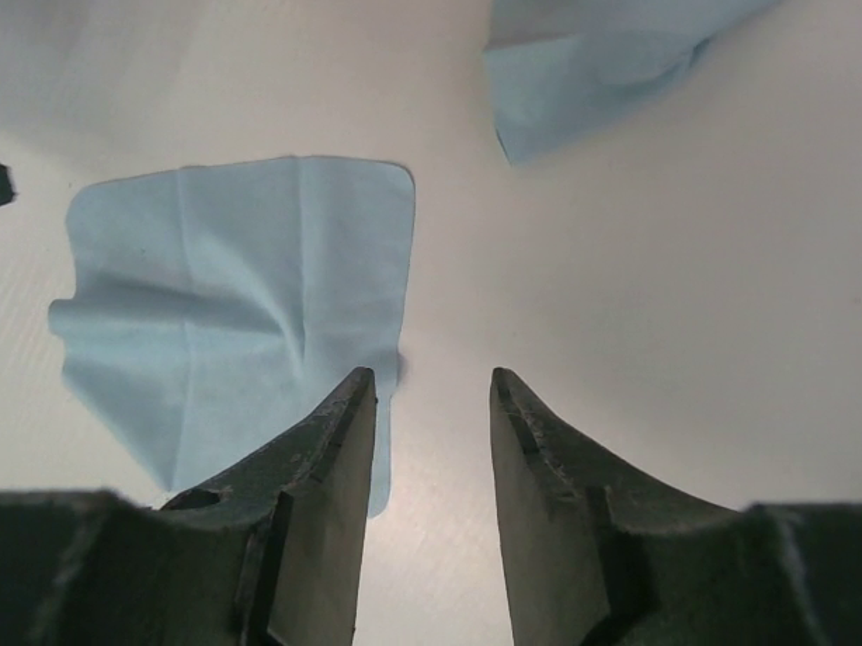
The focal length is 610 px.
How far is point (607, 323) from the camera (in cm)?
20.9
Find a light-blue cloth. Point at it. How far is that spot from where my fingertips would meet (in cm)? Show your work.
Where the fingertips would meet: at (431, 379), depth ≈ 14.9 cm
Light-blue cloth: at (242, 259), depth ≈ 22.2 cm
Forward = object depth - fingertip depth = 22.2 - 14.9 = 7.3 cm
Right of the fingertips ≈ -7.1 cm
Down from the fingertips ≈ -3.6 cm
Distance = √(forward² + right² + down²) = √(7.3² + (-7.1)² + (-3.6)²) = 10.8 cm
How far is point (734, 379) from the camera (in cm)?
20.5
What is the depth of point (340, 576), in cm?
9.0
